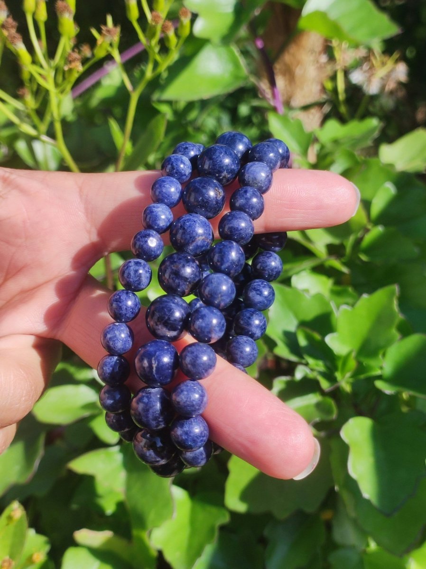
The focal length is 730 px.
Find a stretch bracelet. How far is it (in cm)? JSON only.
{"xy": [211, 305], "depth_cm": 17.2}
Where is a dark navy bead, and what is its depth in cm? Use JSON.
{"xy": [156, 362], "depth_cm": 16.3}
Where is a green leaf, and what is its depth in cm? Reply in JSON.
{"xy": [204, 74], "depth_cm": 23.2}
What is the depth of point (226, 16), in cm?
22.6
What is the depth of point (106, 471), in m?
0.21
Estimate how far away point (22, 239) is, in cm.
20.5
